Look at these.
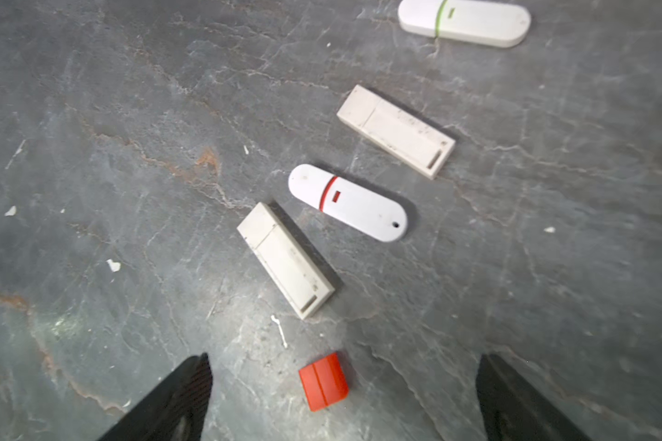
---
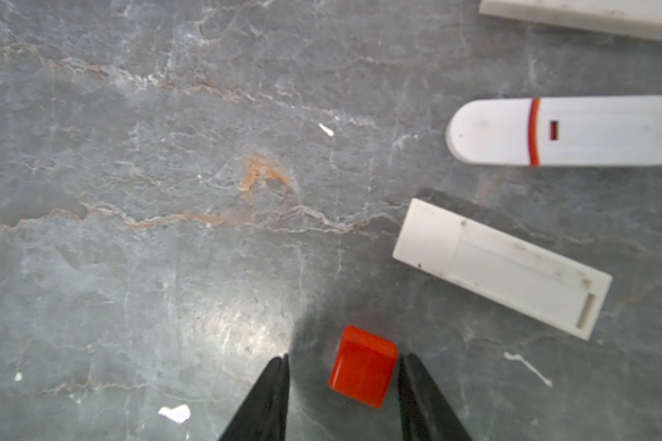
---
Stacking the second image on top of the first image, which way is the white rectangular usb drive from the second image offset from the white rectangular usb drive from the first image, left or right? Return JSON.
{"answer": "right"}
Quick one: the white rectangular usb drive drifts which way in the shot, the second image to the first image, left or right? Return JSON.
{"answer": "left"}
